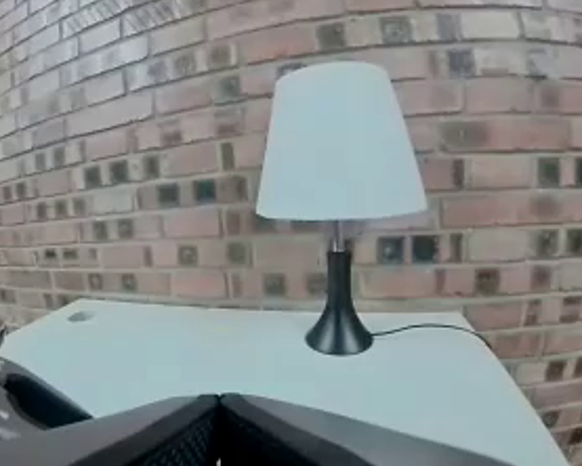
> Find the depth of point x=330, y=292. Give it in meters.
0.440m
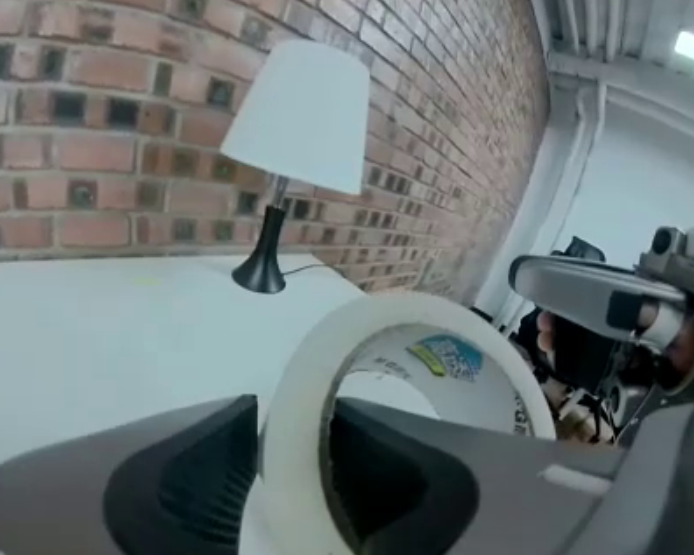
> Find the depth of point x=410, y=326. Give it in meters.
0.108m
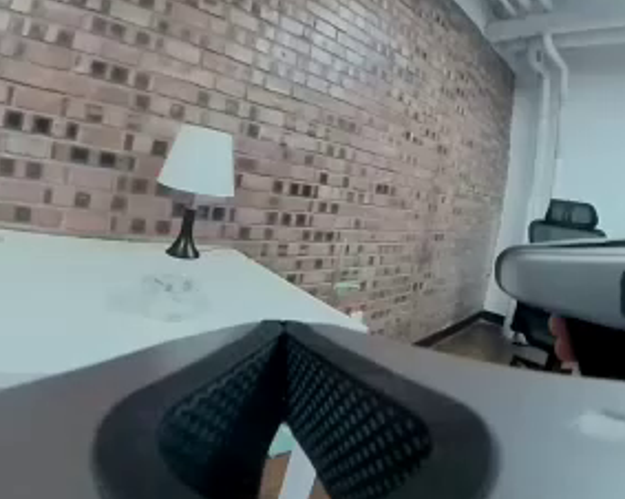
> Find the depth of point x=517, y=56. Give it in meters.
2.587m
